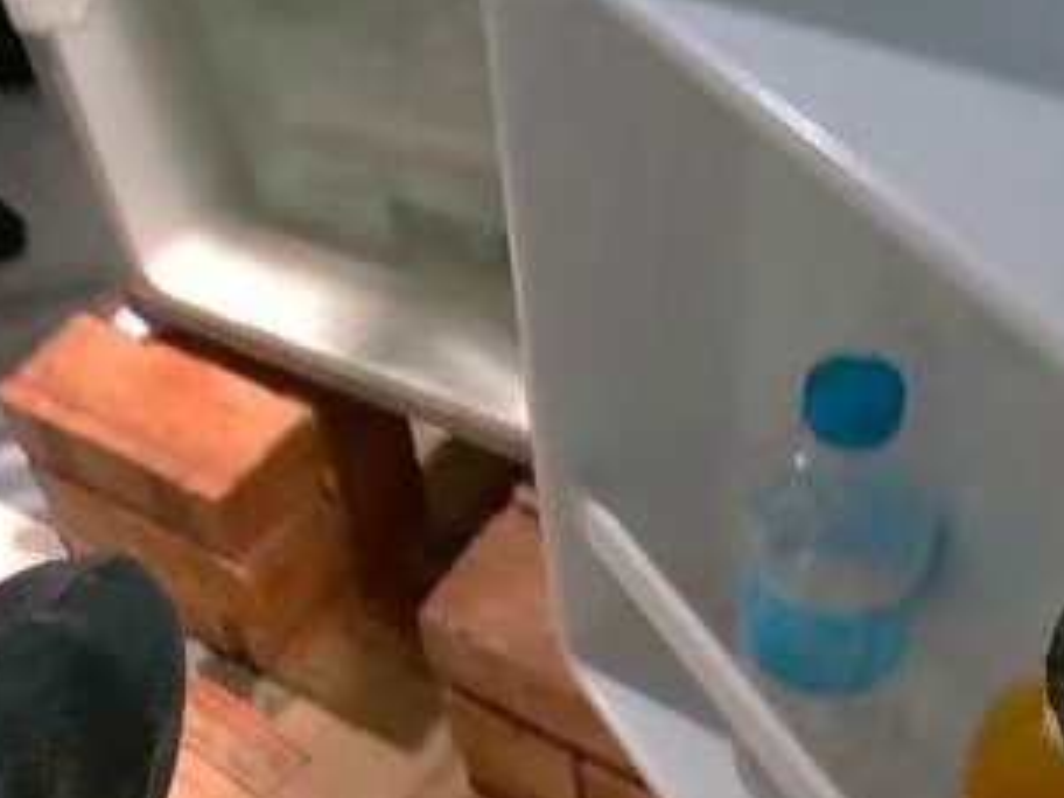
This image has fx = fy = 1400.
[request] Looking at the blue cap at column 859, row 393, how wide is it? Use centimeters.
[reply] Looks like 2.7 cm.
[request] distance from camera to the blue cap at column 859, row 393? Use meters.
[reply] The depth is 0.383 m.
